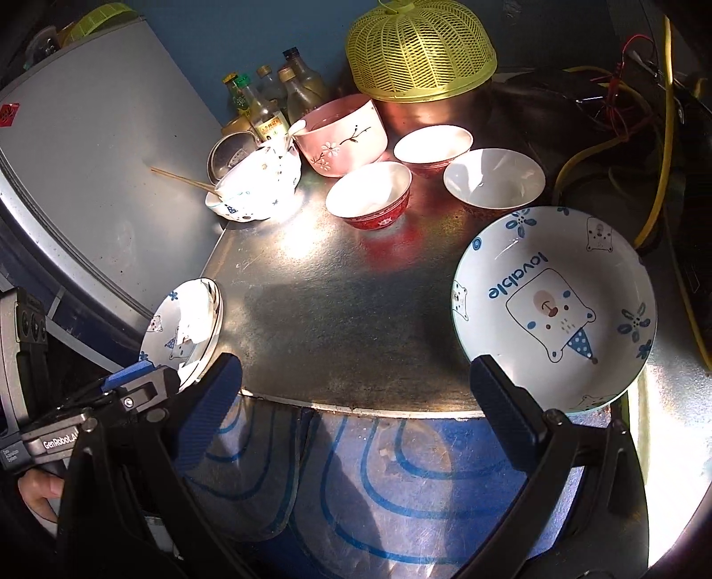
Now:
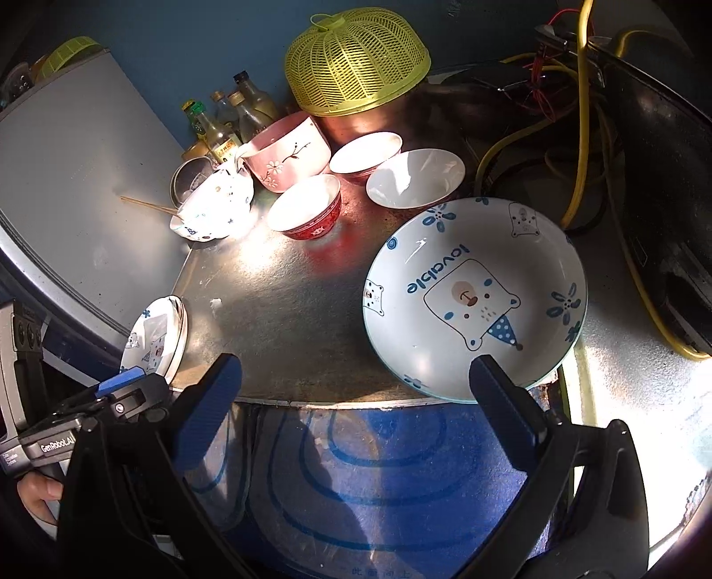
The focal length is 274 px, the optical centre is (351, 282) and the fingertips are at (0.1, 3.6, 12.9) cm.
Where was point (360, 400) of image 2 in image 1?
[436, 410]
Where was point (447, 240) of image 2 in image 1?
[527, 247]
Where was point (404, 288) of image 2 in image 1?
[486, 293]
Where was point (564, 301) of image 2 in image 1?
[633, 320]
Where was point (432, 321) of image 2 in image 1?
[515, 329]
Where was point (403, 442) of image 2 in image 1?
[477, 454]
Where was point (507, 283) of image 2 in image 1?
[583, 296]
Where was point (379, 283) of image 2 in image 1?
[464, 285]
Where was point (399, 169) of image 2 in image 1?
[473, 167]
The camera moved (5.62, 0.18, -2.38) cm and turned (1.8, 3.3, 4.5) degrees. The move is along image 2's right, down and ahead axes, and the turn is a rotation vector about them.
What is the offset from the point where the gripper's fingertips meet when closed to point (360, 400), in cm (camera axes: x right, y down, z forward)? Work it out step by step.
Match in image 1: (436, 410)
Lens distortion: too large to triangulate
Depth: about 21.6 cm
Right of the camera: about 0.7 cm
Down from the camera: about 10.0 cm
From the fingertips = (right, down, depth) - fingertips = (0.7, 10.0, 21.6) - (0.1, 3.6, 12.9) = (0.6, 6.4, 8.7) cm
Between the fingers? no
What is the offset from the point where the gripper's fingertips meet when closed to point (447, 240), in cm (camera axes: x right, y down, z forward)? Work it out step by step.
Match in image 1: (527, 247)
Lens distortion: too large to triangulate
Depth: about 25.3 cm
Right of the camera: about 9.3 cm
Down from the camera: about -4.1 cm
From the fingertips = (right, down, depth) - fingertips = (9.3, -4.1, 25.3) - (0.1, 3.6, 12.9) = (9.2, -7.7, 12.4) cm
Between the fingers? no
